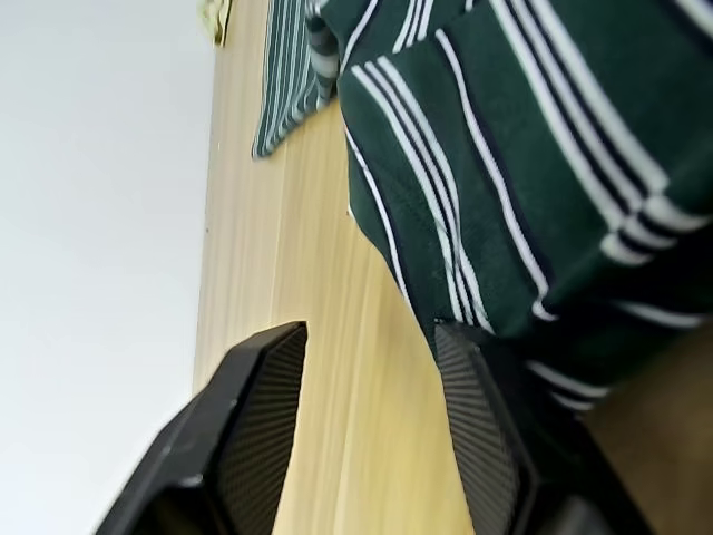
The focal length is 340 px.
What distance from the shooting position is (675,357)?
0.240ft

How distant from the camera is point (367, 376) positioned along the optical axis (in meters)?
0.154

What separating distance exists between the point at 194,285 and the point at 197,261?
45 mm

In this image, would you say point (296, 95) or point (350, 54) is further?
point (296, 95)

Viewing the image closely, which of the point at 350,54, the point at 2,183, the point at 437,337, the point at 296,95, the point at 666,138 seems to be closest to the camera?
the point at 666,138

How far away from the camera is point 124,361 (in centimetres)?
57.4

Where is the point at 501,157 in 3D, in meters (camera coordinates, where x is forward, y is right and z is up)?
(0.088, 0.036, 0.034)

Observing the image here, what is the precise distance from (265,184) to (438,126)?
222 millimetres

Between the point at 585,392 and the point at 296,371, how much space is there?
7.0 centimetres

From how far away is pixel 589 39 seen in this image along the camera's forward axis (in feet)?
0.227

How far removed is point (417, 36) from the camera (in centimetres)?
11.1

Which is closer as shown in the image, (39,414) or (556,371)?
(556,371)

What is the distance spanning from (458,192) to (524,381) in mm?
59

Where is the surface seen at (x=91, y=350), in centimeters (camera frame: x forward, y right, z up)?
(54.5, -43.5, -9.8)

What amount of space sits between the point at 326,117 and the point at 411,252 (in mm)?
123

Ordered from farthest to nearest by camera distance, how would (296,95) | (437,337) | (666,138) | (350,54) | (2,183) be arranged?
1. (2,183)
2. (296,95)
3. (350,54)
4. (437,337)
5. (666,138)

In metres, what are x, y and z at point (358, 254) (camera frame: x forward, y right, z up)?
(0.164, -0.002, 0.017)

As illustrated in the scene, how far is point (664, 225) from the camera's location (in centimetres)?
6.3

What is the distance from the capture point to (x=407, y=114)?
117mm

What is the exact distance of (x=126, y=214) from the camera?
544mm

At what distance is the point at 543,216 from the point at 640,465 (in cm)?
5.9

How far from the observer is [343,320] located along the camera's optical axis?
173 millimetres

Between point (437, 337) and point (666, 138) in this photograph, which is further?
point (437, 337)
